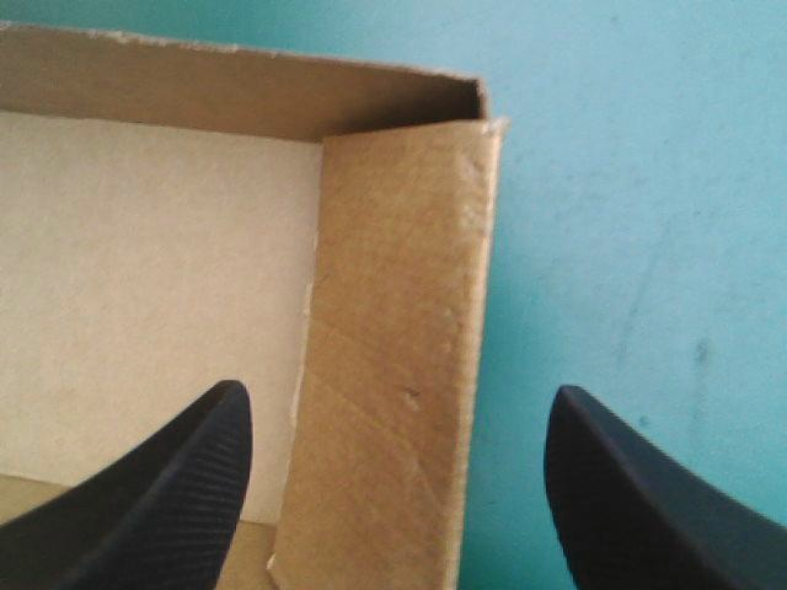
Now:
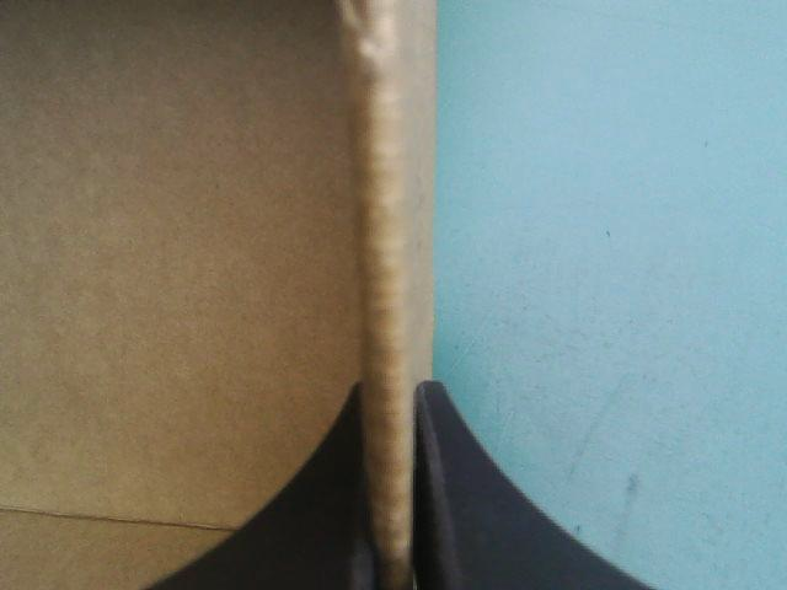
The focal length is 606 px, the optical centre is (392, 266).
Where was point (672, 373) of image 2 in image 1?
[738, 195]
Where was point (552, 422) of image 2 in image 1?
[586, 299]
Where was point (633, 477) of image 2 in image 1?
[703, 343]
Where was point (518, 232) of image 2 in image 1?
[491, 44]
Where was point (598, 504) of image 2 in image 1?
[661, 386]
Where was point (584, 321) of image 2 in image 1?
[607, 152]
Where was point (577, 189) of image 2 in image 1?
out of view
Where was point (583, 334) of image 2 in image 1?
[609, 172]
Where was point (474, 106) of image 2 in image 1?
out of view
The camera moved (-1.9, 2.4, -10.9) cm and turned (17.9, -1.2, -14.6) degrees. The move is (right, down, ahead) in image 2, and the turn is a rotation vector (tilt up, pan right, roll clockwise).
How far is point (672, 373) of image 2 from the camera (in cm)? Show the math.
In image 1: (738, 195)
Lens distortion: small
Corrected for the turn = (738, 195) rotated by (-17.9, 1.2, 14.6) degrees = (750, 481)
Parallax in y = 481 - 373 = 108 px
Pixels from centre = 481 - 266 = 215 px
Depth = (focal length * move down - pixels from centre * move ahead) / parallax = (606 * 2.4 - 215 * (-10.9)) / 108 = (1454.4 - (-2343.5)) / 108 = 3797.9 / 108 = 35.2 cm
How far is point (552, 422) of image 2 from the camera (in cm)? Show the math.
In image 1: (586, 299)
Lens distortion: small
Corrected for the turn = (586, 299) rotated by (-17.9, 1.2, 14.6) degrees = (575, 554)
Parallax in y = 554 - 422 = 132 px
Pixels from centre = 554 - 266 = 288 px
Depth = (focal length * move down - pixels from centre * move ahead) / parallax = (606 * 2.4 - 288 * (-10.9)) / 132 = (1454.4 - (-3139.2)) / 132 = 4593.6 / 132 = 34.8 cm
